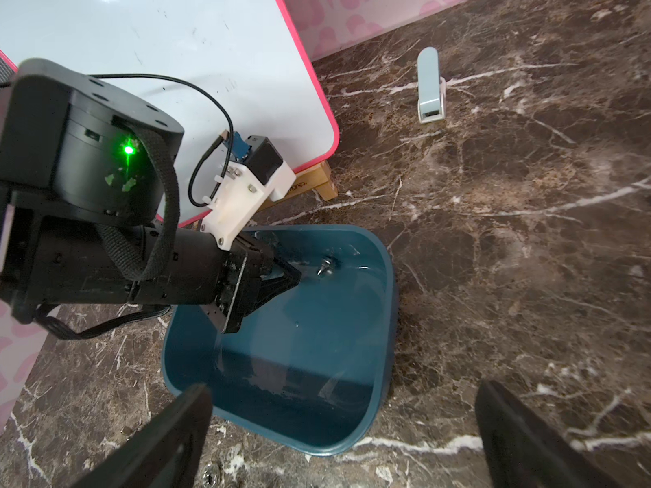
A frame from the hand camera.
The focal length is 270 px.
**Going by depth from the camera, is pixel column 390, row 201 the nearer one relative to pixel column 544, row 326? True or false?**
false

